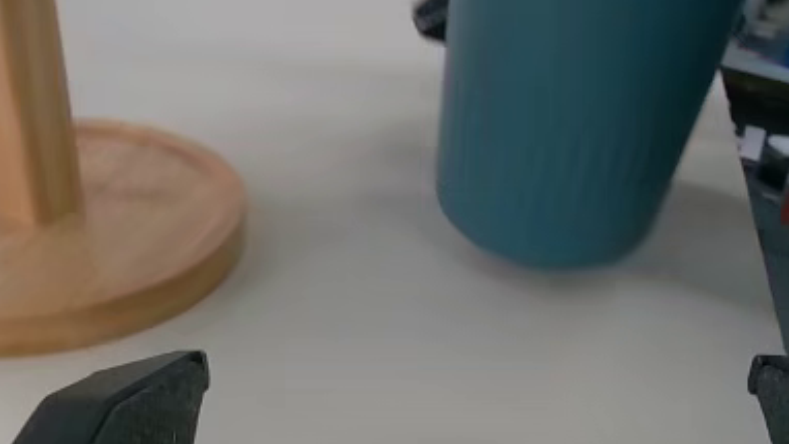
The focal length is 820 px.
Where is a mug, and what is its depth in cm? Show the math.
Location: (533, 135)
Endpoints: (446, 53), (711, 78)
Span in the image = √((711 − 446)² + (78 − 53)²) = 266 px
Real span ≈ 7.3 cm
Depth = focal length × real span ÷ span in the image = 820 × 7.3 ÷ 266 = 22.5 cm
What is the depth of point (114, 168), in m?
0.278
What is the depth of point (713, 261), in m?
0.291
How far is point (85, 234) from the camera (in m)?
0.243
